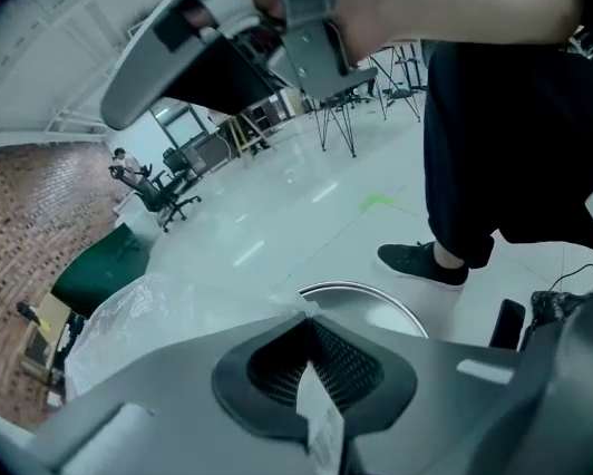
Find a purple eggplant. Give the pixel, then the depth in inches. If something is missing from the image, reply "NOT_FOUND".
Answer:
NOT_FOUND
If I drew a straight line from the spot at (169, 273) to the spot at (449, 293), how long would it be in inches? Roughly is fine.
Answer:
65 in
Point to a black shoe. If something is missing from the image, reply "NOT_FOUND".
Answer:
(424, 264)
